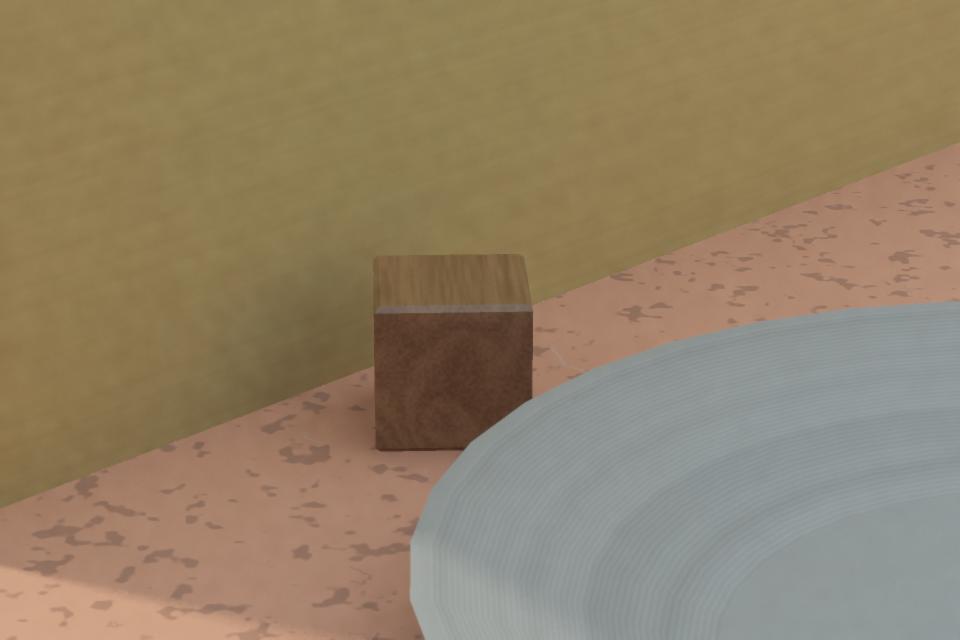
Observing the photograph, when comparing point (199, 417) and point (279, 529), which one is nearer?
point (279, 529)

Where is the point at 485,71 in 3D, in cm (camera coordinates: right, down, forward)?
(0.1, -5.1, 55.8)

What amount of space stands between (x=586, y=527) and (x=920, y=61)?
26.0cm

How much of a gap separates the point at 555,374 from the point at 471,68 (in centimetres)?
6.5

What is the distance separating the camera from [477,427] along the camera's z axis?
51.4 cm

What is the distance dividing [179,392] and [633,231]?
133 millimetres

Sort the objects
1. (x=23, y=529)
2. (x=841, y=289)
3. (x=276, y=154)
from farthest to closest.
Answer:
(x=841, y=289) > (x=276, y=154) > (x=23, y=529)

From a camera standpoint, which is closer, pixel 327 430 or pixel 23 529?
pixel 23 529

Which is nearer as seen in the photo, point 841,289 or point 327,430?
point 327,430

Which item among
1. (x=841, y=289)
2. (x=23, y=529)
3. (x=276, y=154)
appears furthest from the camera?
(x=841, y=289)

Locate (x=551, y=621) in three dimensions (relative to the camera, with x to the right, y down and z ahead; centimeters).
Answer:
(1.1, 4.7, 42.1)

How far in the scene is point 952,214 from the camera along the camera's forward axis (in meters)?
0.646

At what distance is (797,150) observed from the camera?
64.7 cm

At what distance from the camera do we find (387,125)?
54.1cm

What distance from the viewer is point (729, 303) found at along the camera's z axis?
59.0 cm

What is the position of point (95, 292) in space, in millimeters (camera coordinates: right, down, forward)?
(-70, -5, 495)

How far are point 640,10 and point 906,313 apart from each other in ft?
0.343

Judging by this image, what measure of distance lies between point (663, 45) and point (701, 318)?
0.207ft

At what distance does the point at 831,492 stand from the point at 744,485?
0.054 feet

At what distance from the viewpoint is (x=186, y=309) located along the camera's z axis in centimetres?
51.3

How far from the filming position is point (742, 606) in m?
0.448

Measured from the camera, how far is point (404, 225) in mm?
552

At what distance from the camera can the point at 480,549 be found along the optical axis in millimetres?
434
